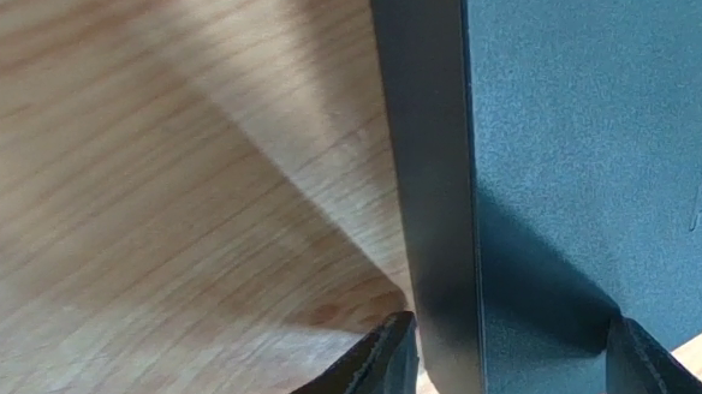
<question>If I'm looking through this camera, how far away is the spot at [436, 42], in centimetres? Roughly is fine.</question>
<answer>9 centimetres</answer>
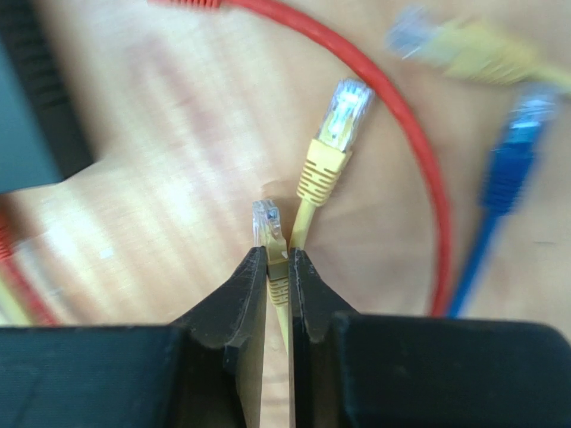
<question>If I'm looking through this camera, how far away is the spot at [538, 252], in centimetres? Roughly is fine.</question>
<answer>15 centimetres</answer>
